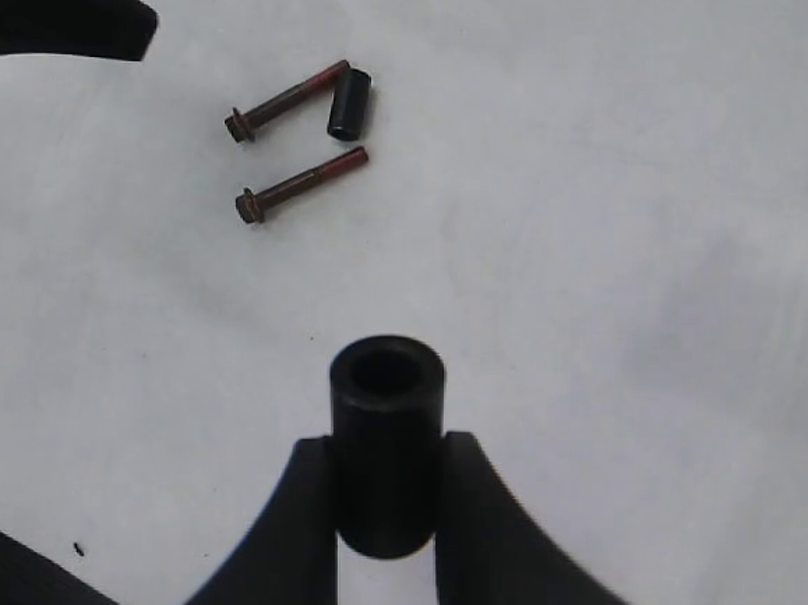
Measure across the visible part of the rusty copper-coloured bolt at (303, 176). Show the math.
True span ≈ 7.0 cm
Edges: (239, 213), (355, 148)
Span in pixels = √((355 − 239)² + (213 − 148)²) = 133 px
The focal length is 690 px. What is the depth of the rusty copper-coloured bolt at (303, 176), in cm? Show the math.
Distance = focal length × true span ÷ span in pixels = 690 × 7.0 ÷ 133 = 36.3 cm
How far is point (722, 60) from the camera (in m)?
0.339
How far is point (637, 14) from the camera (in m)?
0.351
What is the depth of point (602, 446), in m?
0.319
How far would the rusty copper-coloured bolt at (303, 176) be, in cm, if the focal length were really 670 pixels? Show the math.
Distance = focal length × true span ÷ span in pixels = 670 × 7.0 ÷ 133 = 35.3 cm
